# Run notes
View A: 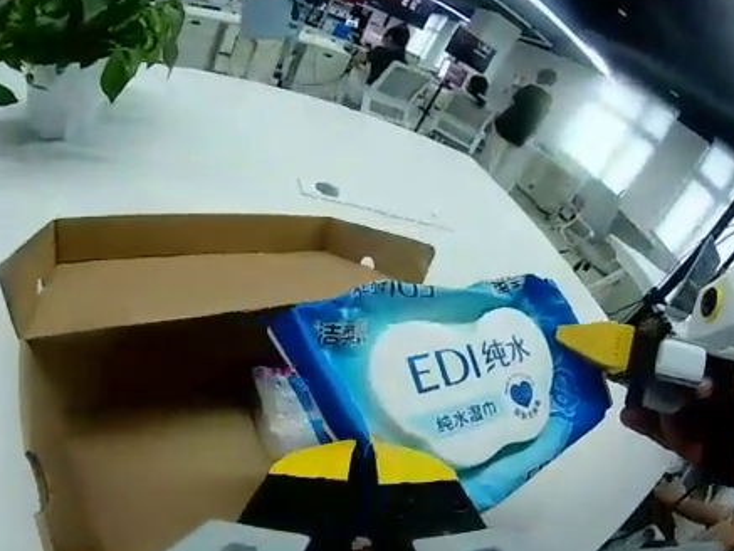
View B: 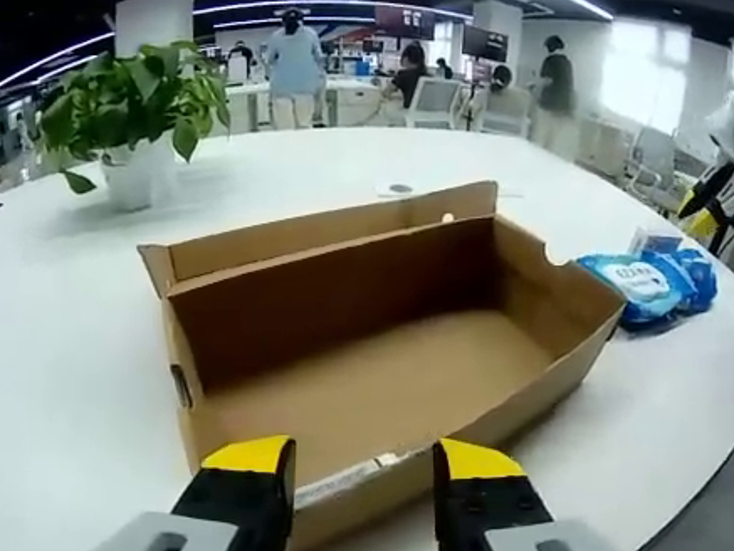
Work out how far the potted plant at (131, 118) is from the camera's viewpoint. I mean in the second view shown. 41 cm, roughly.
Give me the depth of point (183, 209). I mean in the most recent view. 53 cm or so.
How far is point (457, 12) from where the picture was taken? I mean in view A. Point (457, 12) sits about 458 cm away.
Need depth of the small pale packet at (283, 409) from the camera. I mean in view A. The depth is 22 cm.
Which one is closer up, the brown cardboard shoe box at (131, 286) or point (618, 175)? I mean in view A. The brown cardboard shoe box at (131, 286), I think.
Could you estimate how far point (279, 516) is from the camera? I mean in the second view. 7 cm.
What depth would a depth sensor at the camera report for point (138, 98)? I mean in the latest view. Around 39 cm.
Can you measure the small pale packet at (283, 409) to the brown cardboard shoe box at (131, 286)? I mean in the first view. About 14 cm.
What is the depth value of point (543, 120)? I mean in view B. Around 295 cm.
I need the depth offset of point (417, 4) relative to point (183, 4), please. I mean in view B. Looks like 92 cm.
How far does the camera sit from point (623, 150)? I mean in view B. The camera is 304 cm from point (623, 150).
